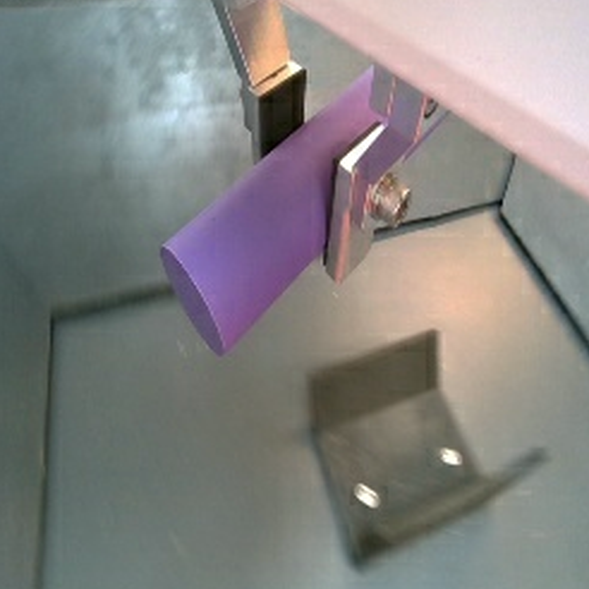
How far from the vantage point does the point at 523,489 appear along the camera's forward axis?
0.306m

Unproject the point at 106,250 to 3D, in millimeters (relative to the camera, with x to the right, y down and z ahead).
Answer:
(-173, -31, 339)

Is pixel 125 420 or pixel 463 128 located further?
pixel 463 128

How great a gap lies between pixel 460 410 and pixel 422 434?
0.155ft

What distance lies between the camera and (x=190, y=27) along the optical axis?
1.134 feet

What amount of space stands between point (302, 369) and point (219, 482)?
102 millimetres

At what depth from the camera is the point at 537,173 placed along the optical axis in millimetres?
441

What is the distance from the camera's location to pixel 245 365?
13.19 inches

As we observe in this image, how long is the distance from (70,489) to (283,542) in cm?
16.1

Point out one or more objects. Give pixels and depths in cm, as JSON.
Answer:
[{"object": "fixture", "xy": [417, 456], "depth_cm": 30.3}]

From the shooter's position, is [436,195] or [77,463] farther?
[436,195]

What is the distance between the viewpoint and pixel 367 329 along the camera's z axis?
366 millimetres

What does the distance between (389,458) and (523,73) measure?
277 mm

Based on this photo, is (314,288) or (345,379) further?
(314,288)

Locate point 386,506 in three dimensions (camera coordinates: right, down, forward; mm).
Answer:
(69, 120, 282)

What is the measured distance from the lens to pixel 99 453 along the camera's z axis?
28.6 centimetres

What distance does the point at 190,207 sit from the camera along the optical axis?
358mm

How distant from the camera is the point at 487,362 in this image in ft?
1.181
